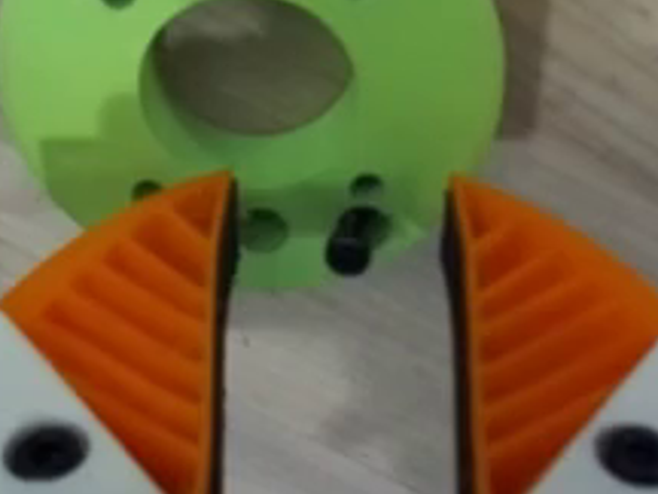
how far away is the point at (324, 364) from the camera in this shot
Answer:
Estimated at 23.9 cm.
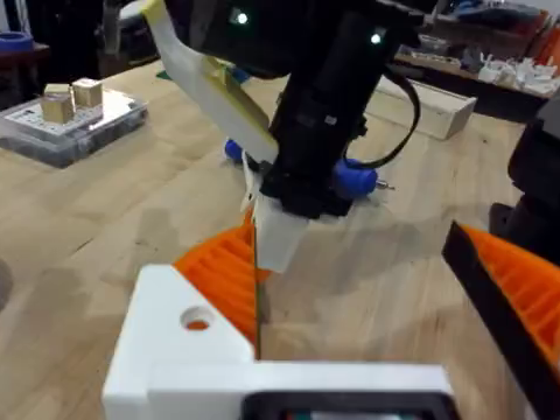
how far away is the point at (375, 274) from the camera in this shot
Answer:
Estimated at 43.6 cm.
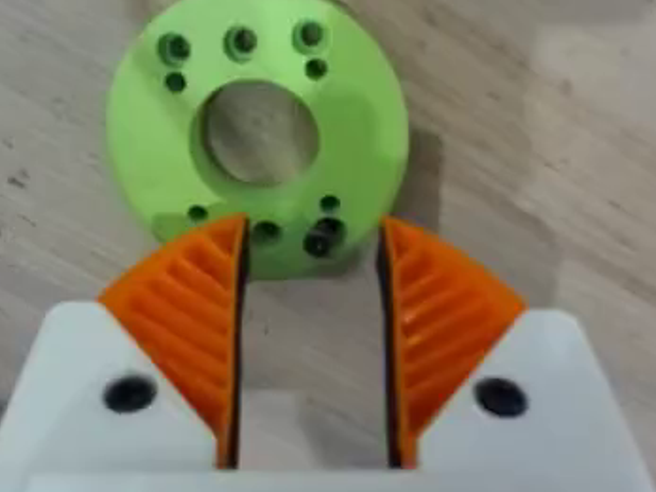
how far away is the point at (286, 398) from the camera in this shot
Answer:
Estimated at 23.8 cm.
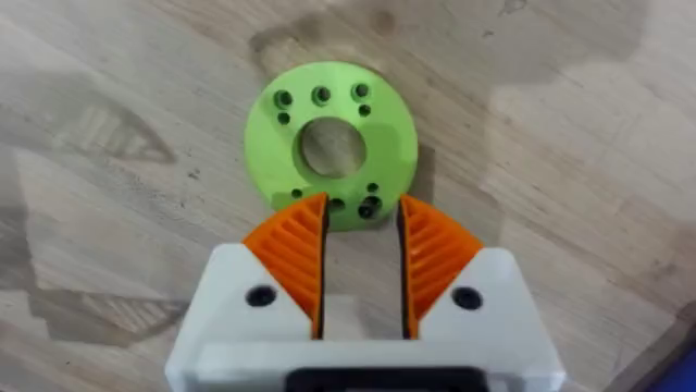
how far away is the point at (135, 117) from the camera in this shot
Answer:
Estimated at 20.7 cm.
